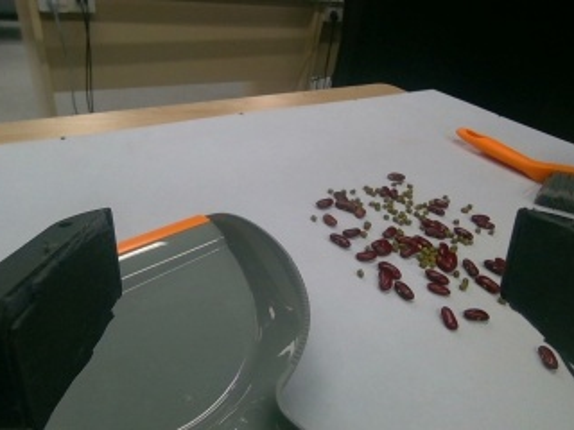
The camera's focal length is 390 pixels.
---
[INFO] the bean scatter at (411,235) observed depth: 12 in
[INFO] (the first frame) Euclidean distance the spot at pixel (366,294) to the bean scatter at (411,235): 3 in
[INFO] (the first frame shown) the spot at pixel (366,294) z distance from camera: 10 in
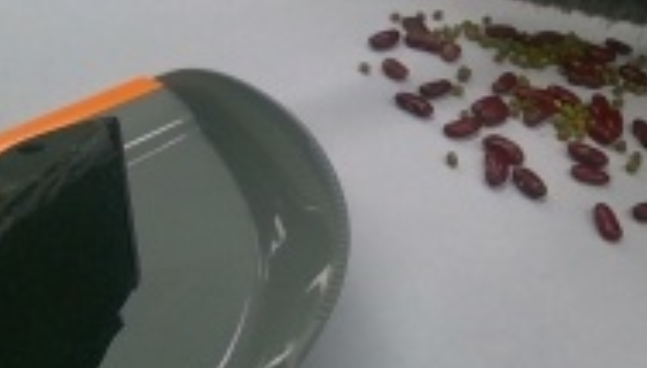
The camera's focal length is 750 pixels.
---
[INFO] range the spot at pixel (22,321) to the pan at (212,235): 6 in
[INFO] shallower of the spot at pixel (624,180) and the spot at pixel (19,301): The spot at pixel (19,301)
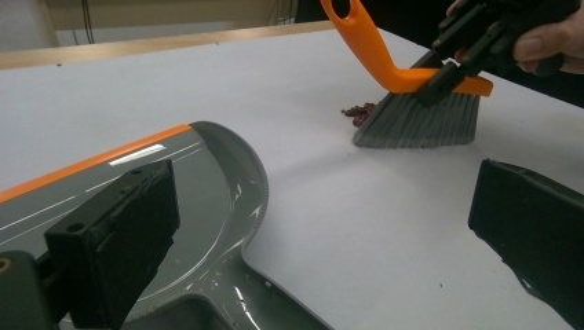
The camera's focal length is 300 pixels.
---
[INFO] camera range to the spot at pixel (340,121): 13 in
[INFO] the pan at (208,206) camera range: 8 in
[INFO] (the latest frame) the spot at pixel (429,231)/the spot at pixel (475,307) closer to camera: The spot at pixel (475,307)
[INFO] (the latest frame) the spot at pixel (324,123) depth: 13 in
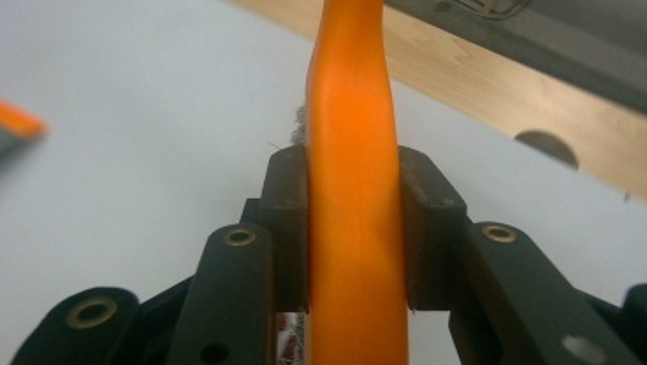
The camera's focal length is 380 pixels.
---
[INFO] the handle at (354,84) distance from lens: 3 in
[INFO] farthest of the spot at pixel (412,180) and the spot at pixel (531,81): The spot at pixel (531,81)
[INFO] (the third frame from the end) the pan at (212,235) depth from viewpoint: 9 in
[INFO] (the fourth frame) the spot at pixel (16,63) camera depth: 11 in
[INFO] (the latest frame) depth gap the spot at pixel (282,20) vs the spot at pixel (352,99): 10 in
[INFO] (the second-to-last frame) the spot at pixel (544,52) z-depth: 9 in
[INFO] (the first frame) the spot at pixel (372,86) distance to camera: 29 in
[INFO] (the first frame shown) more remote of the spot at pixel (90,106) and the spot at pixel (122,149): The spot at pixel (90,106)
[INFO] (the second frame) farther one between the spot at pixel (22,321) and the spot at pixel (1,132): The spot at pixel (1,132)
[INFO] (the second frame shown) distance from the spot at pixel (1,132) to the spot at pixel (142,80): 2 in
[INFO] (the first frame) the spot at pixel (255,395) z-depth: 6 in
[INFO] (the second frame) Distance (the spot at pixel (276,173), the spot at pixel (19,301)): 7 in
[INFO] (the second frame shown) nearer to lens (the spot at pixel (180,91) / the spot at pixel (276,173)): The spot at pixel (276,173)
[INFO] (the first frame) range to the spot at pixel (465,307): 10 in
